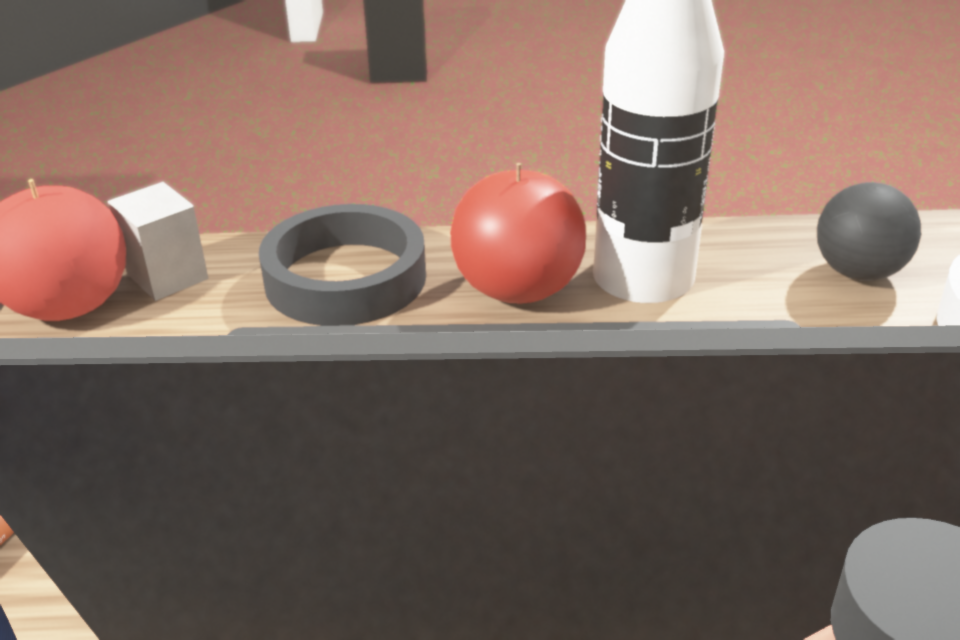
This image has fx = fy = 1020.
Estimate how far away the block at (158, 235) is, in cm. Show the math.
True span ≈ 6.2 cm
Endpoints: (146, 188), (173, 292)
Span in the image = √((173 − 146)² + (292 − 188)²) = 107 px
Depth = focal length × true span / span in the image = 1020 × 6.2 / 107 = 59.1 cm
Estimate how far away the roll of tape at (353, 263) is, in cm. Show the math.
True span ≈ 9.2 cm
Endpoints: (261, 269), (425, 260)
Span in the image = √((425 − 261)² + (269 − 260)²) = 164 px
Depth = focal length × true span / span in the image = 1020 × 9.2 / 164 = 57.2 cm
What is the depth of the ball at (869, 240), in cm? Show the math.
True span ≈ 5.5 cm
Endpoints: (869, 182), (869, 280)
Span in the image = 280 − 182 = 98 px
Depth = focal length × true span / span in the image = 1020 × 5.5 / 98 = 57.2 cm
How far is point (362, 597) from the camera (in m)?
0.340
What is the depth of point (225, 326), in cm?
57.3
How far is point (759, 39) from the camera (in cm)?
286.0
